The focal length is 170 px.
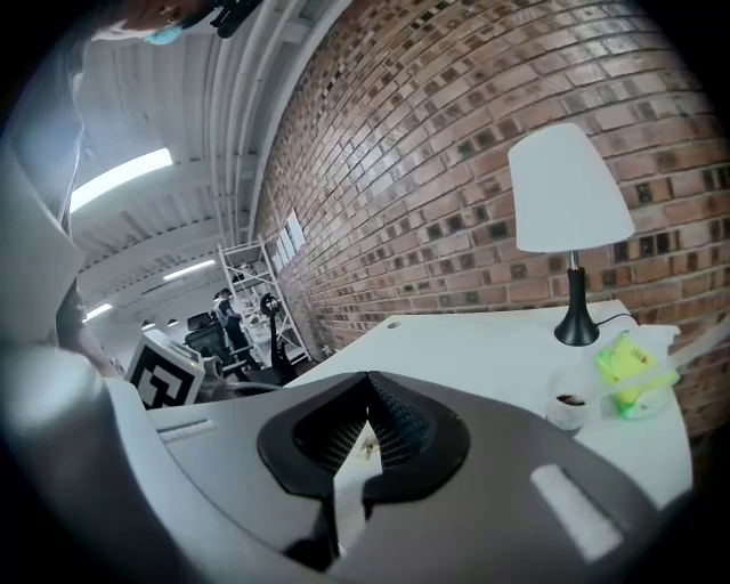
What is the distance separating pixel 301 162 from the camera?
2.976ft

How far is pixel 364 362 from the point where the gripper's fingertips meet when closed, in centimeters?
40.1

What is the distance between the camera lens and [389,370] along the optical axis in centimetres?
39.5

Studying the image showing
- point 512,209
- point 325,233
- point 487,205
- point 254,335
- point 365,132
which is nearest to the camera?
point 512,209

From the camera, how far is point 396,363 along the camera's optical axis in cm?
41.1

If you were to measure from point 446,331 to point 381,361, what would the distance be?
0.666 feet

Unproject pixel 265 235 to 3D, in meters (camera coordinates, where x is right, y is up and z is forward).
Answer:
(-1.358, 0.705, 2.053)

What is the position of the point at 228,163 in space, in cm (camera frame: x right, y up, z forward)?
(-140.5, 126.8, 123.4)

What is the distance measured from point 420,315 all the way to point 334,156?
0.818m

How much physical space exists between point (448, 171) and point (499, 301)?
1.324 ft

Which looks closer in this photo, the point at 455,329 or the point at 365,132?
the point at 455,329

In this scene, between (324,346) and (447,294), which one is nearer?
(447,294)

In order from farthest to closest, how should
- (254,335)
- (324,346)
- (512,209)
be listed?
(254,335) → (324,346) → (512,209)

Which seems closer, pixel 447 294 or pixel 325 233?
pixel 447 294

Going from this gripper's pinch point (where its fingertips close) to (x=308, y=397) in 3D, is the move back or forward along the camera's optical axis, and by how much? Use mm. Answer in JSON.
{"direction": "back", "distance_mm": 34}

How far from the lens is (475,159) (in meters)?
0.345

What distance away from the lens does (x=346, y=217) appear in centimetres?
79.0

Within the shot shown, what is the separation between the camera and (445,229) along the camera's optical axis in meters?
0.486

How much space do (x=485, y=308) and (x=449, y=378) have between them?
29.5 centimetres

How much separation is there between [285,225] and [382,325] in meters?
1.260

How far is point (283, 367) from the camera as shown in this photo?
118.6cm

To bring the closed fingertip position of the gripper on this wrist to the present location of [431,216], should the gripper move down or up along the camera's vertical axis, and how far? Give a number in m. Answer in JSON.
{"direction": "up", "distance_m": 0.280}

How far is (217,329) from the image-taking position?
5.890ft

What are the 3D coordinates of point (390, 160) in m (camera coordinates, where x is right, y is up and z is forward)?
(0.083, 0.449, 0.519)

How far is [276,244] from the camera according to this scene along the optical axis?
5.798 feet

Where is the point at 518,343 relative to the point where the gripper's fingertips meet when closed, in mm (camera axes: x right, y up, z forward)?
(321, -62, 174)

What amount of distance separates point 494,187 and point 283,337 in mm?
2929
